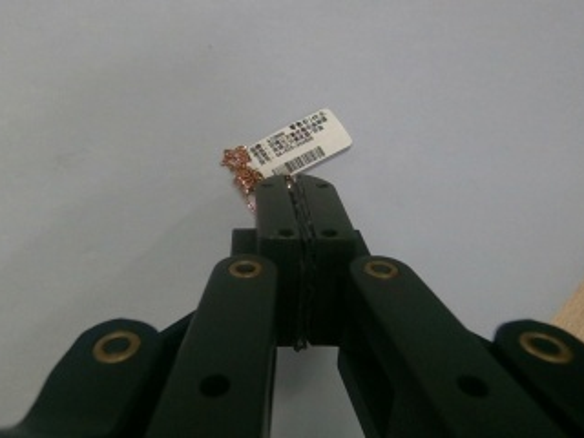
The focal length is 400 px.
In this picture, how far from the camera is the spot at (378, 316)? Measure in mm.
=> 64 millimetres
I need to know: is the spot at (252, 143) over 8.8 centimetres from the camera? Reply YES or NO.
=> YES
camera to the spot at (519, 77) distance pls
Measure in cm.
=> 14.3 centimetres
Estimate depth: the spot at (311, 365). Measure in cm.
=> 10.3 centimetres
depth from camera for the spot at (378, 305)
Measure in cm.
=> 6.6 centimetres
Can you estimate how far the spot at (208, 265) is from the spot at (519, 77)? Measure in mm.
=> 125 millimetres
